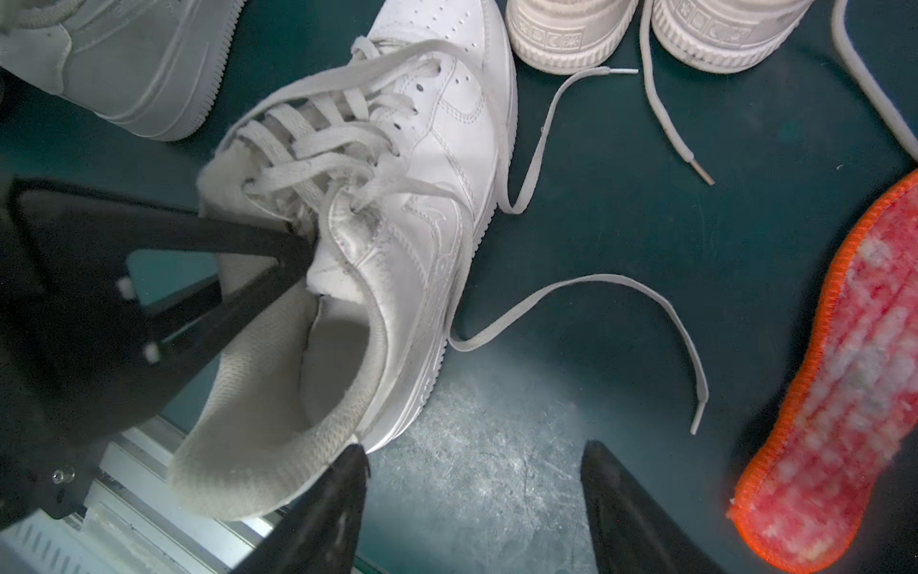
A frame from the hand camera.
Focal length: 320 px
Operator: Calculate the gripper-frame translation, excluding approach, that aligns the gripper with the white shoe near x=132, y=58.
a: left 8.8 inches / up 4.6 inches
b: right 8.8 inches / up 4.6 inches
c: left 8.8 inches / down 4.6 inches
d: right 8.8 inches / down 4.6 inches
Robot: a
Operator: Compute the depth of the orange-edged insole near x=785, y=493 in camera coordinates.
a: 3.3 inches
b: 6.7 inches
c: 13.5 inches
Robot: b
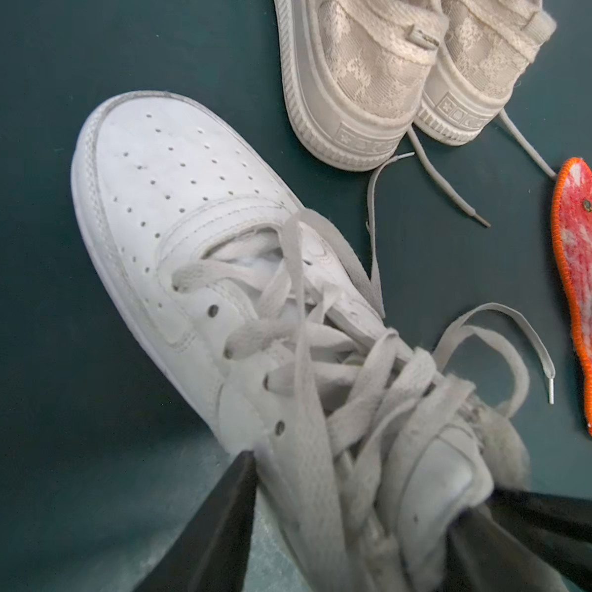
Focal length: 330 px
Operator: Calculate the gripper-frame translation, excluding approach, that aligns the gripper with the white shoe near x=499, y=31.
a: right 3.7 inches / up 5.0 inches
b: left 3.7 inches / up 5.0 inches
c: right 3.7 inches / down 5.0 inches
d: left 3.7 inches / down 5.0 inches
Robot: a
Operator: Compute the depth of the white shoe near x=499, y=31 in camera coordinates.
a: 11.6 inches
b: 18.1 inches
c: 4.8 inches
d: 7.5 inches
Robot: d
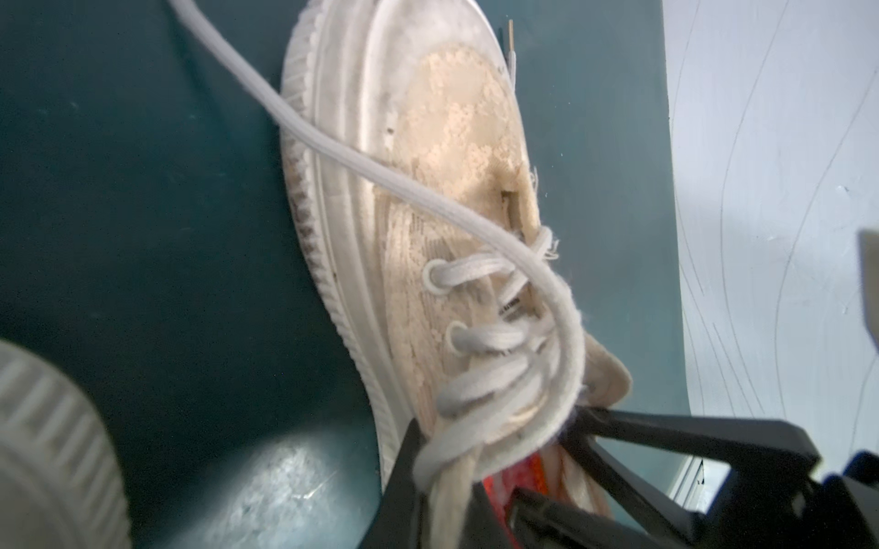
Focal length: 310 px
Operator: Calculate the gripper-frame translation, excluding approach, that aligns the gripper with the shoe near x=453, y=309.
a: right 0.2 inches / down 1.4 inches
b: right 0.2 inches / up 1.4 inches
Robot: b
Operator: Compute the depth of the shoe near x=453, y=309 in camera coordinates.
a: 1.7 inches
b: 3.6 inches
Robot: b
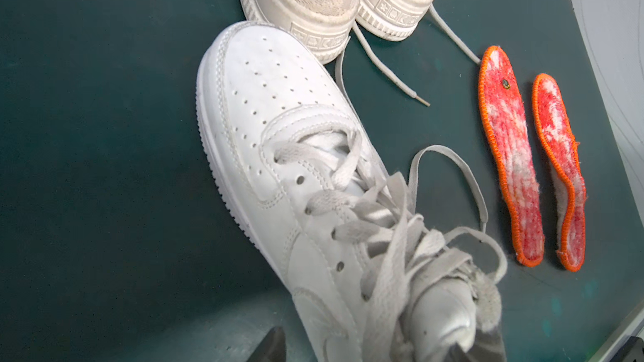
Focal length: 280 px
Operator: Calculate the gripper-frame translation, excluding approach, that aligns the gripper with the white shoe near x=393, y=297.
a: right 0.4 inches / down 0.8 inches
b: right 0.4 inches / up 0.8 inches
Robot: b
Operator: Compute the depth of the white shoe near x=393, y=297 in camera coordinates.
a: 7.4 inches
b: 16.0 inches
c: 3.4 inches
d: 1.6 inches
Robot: c
